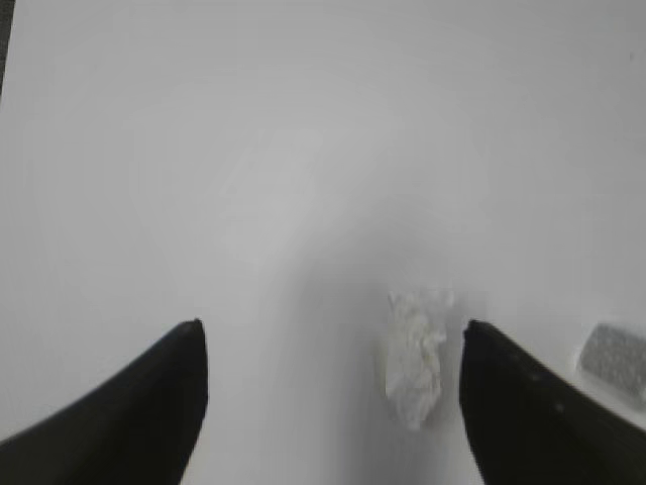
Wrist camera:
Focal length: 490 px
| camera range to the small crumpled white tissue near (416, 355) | 34.6 cm |
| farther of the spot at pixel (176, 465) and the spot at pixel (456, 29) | the spot at pixel (456, 29) |
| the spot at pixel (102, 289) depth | 37.5 cm |
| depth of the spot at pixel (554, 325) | 36.2 cm |
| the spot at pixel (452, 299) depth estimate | 36.2 cm |
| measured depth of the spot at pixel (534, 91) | 36.7 cm |
